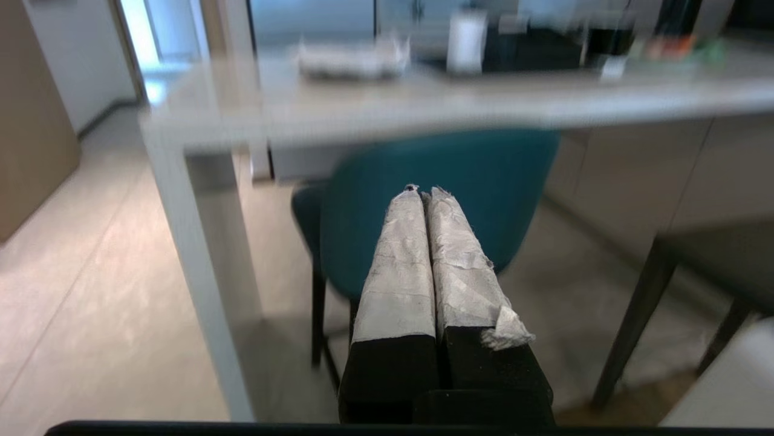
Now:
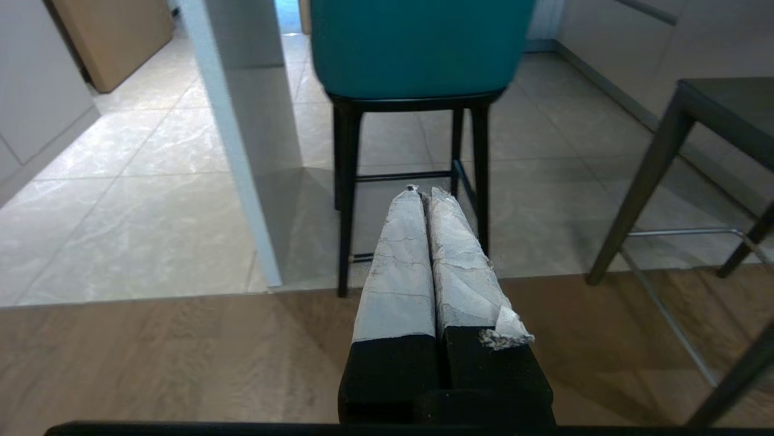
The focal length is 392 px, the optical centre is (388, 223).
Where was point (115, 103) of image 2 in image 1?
[13, 258]
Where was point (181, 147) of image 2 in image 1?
[109, 310]
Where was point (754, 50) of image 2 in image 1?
[658, 168]
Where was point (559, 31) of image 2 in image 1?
hidden
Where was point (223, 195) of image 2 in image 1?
[174, 370]
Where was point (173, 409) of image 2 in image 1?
out of view
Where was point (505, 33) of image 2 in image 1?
[522, 224]
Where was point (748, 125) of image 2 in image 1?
[744, 289]
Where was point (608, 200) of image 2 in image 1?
[574, 309]
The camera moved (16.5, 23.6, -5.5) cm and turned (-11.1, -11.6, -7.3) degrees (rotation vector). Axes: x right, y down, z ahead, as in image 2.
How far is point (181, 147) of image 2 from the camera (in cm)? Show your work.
In image 1: (109, 310)
Lens distortion: small
With the camera's turn undone = (109, 310) rotated by (11.1, 11.6, 7.3) degrees = (215, 201)
Shift in y = 201 − 147 = 54 px
Pixels from centre = 201 − 223 = -22 px
Depth = (focal length × move down − pixels from centre × move ahead) / shift = (392 × 23.6 − (-22) × (-5.5)) / 54 = (9251.2 − 121) / 54 = 9130.2 / 54 = 169.1 cm
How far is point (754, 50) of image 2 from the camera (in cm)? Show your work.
In image 1: (658, 168)
Lens distortion: small
With the camera's turn undone = (658, 168) rotated by (11.1, 11.6, 7.3) degrees = (825, 118)
Shift in x = 825 − 754 = 71 px
Pixels from centre = 825 − 388 = 437 px
Depth = (focal length × move right − pixels from centre × move ahead) / shift = (392 × 16.5 − 437 × (-5.5)) / 71 = (6468 − (-2403.5)) / 71 = 8871.5 / 71 = 125.0 cm
